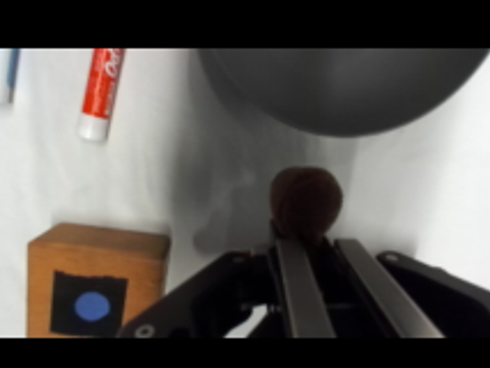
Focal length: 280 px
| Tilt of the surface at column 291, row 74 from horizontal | 29° |
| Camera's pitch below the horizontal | 77° |
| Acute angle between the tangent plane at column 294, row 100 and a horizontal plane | 54° |
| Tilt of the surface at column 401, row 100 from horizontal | 64° |
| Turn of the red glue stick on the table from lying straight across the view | 74° |
